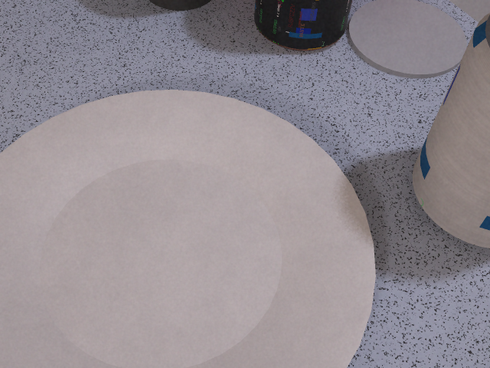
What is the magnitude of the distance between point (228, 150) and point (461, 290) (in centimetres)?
16.3

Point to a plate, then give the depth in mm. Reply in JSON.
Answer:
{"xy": [179, 240], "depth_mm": 337}

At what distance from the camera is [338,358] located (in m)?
0.287

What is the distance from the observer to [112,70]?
0.425 m

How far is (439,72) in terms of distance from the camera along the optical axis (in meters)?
0.434

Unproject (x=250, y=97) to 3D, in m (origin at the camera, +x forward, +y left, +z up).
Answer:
(0.415, -0.004, 0.062)

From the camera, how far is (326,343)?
29.3cm

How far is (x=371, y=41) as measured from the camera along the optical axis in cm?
45.1

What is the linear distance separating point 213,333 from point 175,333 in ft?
0.066

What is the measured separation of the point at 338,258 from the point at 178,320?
0.309 ft

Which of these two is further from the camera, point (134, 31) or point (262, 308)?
point (134, 31)

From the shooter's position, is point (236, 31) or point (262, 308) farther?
point (236, 31)

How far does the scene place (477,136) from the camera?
0.290m

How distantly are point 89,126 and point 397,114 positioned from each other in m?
0.212

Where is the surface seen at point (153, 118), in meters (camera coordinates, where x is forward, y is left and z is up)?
(0.382, 0.060, 0.043)

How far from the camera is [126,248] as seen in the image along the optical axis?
33.3 cm

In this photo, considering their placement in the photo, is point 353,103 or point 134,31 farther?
point 134,31

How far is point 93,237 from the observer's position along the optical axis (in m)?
0.336
